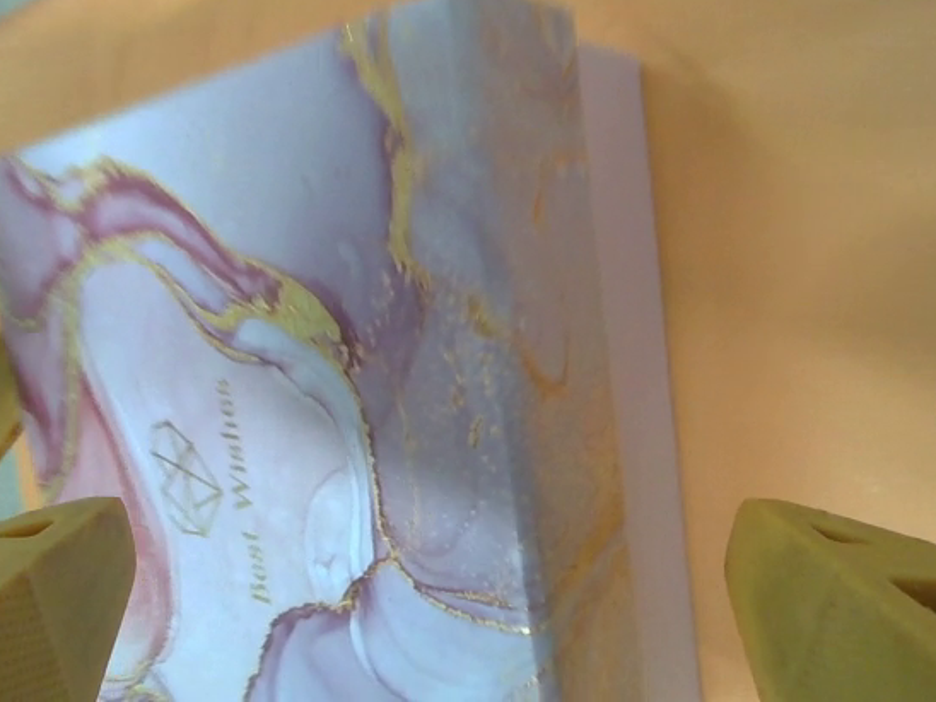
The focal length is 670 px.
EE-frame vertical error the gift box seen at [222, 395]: 0.4cm up.
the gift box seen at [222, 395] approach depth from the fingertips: 3.0cm.
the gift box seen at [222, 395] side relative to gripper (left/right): Left.
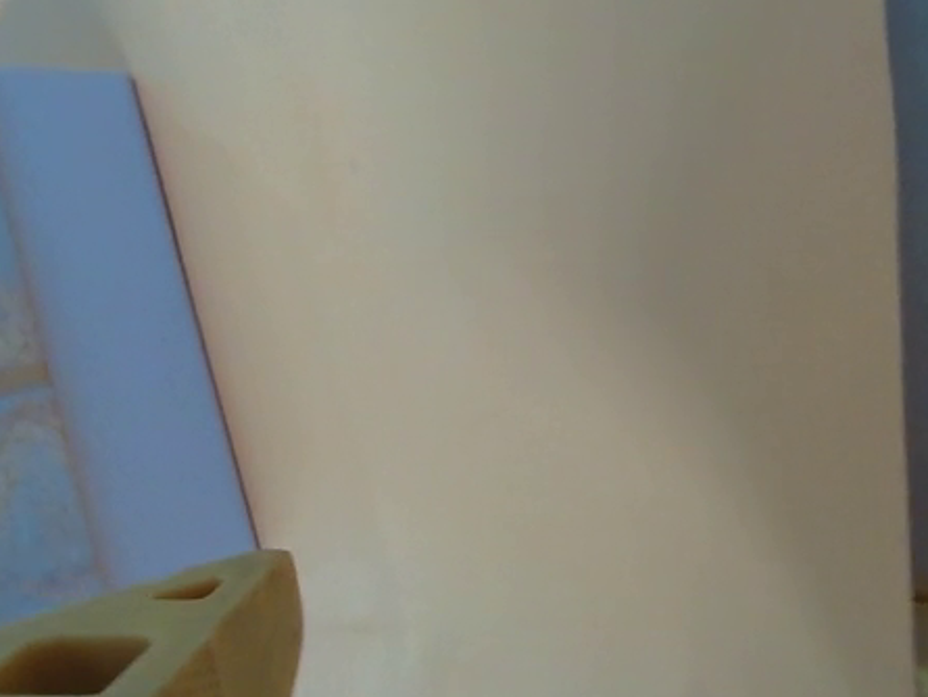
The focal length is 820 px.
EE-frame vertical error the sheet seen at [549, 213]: 2.6cm up.
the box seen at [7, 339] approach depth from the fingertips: 9.1cm.
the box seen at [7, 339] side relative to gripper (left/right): Left.
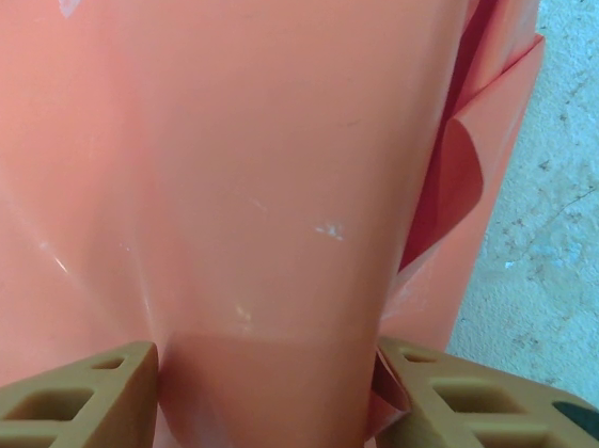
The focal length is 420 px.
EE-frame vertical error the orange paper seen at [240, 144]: 4.8cm up.
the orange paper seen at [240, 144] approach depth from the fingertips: 0.8cm.
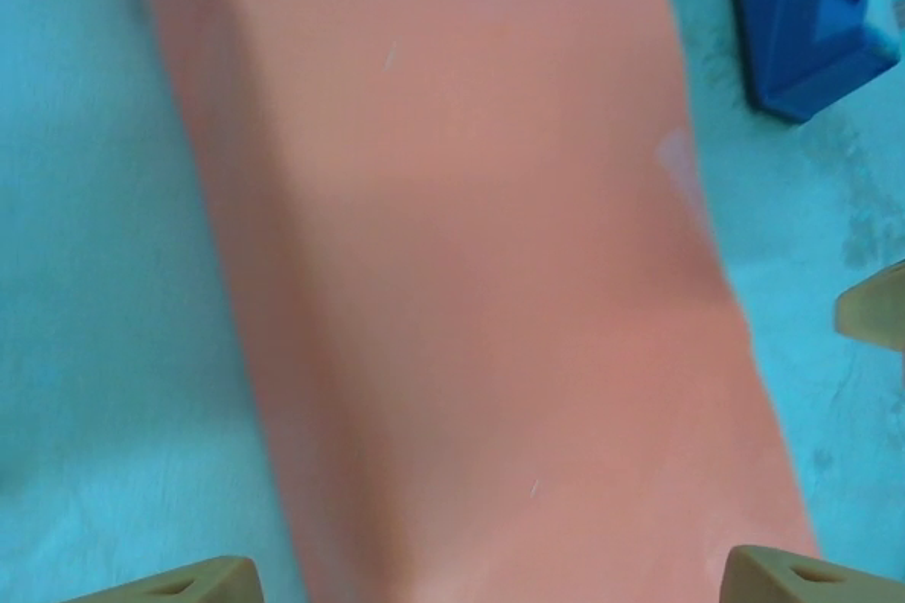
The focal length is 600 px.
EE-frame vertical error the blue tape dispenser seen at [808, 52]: 8.3cm up.
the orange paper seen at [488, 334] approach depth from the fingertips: 7.2cm.
